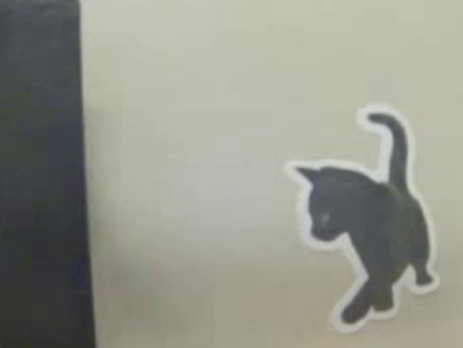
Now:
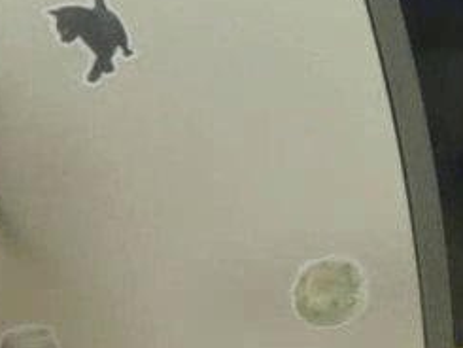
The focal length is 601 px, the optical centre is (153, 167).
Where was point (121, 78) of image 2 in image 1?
[403, 325]
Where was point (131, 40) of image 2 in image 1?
[438, 258]
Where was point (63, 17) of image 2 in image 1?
[329, 189]
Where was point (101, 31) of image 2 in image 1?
[392, 230]
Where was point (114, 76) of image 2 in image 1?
[391, 320]
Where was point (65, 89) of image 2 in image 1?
[294, 332]
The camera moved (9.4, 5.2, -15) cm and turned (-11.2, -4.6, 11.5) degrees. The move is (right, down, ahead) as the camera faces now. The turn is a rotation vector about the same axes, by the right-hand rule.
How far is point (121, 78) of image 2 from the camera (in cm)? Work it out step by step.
Match in image 1: (403, 325)
Lens distortion: too large to triangulate
Depth by eye ≈ 28.6 cm
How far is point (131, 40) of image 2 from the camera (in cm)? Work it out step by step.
Match in image 1: (438, 258)
Lens distortion: too large to triangulate
Depth by eye ≈ 28.1 cm
